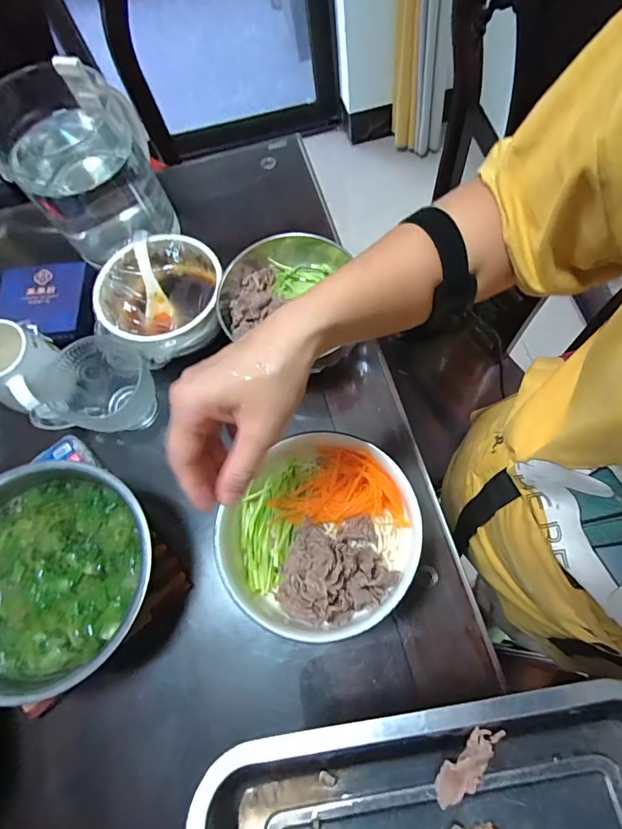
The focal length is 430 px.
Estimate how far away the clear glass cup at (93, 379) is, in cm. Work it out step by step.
Edge pixels: (31, 387), (156, 387)
Real size ~ 15.3 cm
Apparent size = 156 - 31 = 125 px
Distance from the camera = focal length * real size / apparent size = 430 * 15.3 / 125 = 52.6 cm
